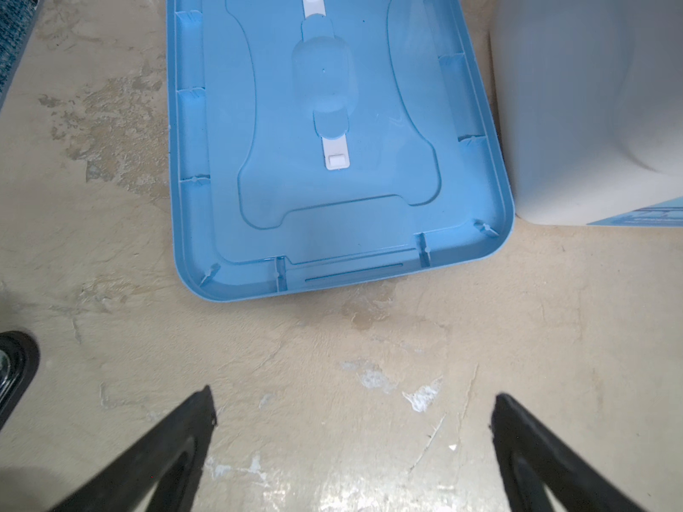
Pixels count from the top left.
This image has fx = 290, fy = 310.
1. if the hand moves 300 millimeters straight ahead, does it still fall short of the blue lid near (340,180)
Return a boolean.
False
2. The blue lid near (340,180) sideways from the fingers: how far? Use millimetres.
left by 6
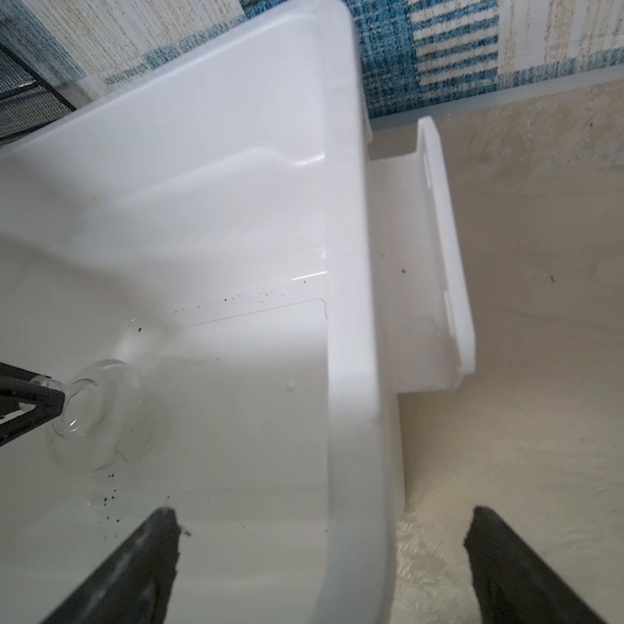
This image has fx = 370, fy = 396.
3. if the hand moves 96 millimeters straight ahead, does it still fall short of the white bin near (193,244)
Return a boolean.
True
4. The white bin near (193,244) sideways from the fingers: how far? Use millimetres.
left by 98
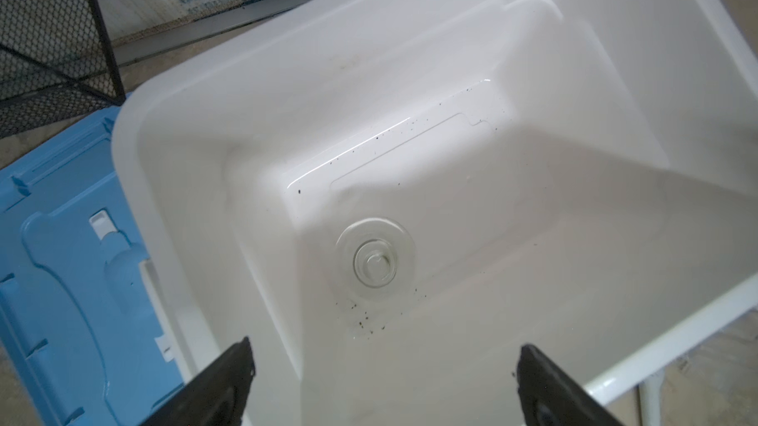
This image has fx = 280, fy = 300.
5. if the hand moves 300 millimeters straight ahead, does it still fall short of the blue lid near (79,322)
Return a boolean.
False
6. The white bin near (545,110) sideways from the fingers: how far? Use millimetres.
right by 160
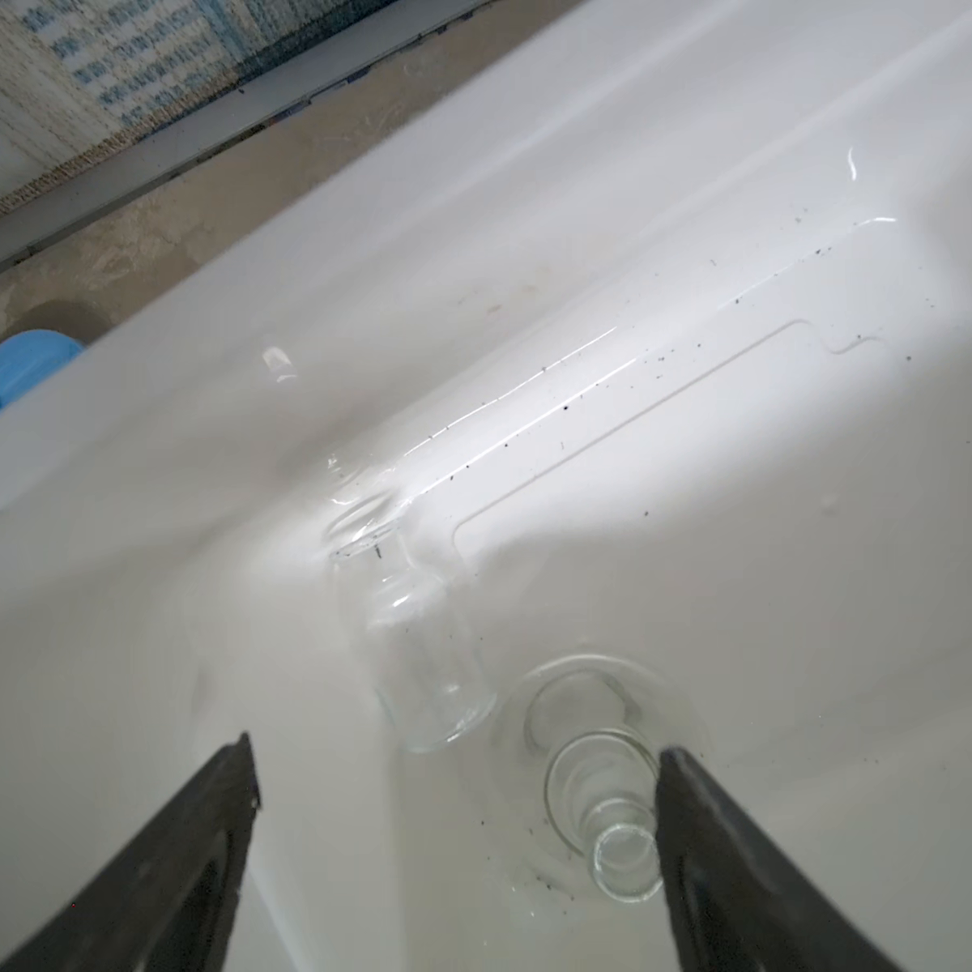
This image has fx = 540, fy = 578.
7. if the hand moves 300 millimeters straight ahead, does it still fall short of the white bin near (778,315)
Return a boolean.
False
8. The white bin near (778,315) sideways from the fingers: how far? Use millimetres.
right by 140
